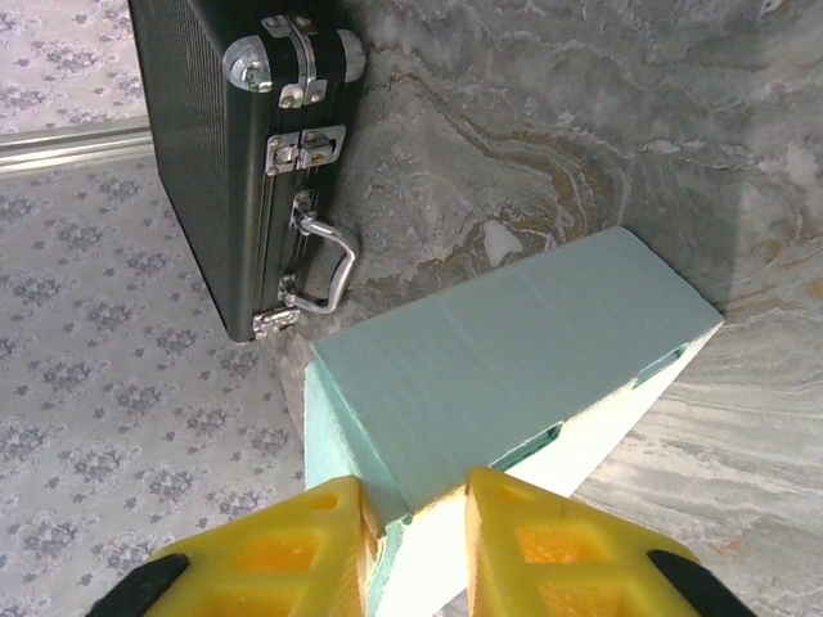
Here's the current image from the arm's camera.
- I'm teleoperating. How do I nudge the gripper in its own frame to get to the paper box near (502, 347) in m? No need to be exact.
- Right 0.02 m, up 0.02 m and forward 0.03 m.
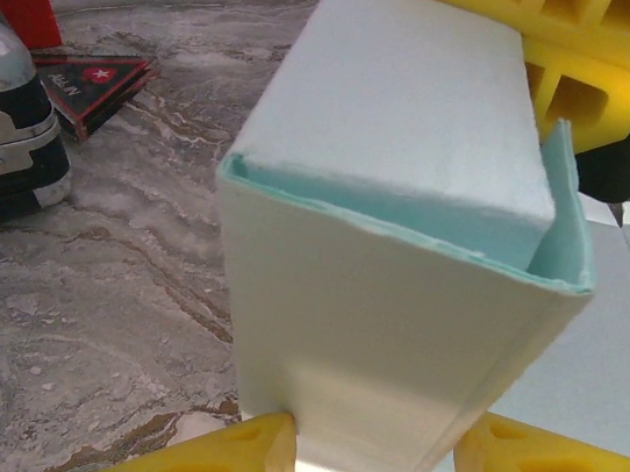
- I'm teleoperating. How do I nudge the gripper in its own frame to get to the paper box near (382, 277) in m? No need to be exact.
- Right 0.00 m, up 0.05 m and back 0.02 m.
